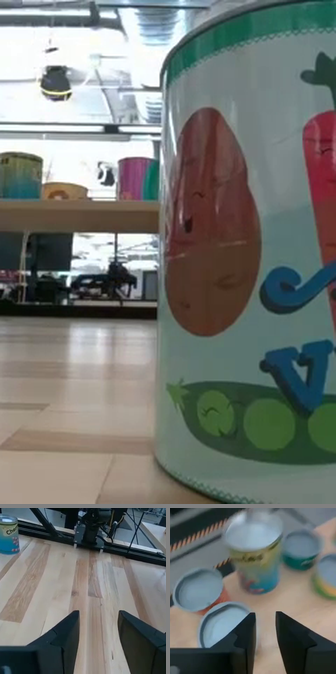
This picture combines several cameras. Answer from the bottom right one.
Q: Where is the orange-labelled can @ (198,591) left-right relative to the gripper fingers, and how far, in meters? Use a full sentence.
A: The lateral shift required before the jaws line up with the orange-labelled can @ (198,591) is 0.077 m left.
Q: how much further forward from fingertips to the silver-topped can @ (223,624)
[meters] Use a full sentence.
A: Measured along the approach axis, the fingertips are short of the silver-topped can @ (223,624) by 0.047 m.
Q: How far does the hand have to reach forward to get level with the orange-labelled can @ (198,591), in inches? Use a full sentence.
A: Looking down the gripper's axis, the fingertips are behind the orange-labelled can @ (198,591) by 3.2 in.
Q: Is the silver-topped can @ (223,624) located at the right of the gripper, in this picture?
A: No
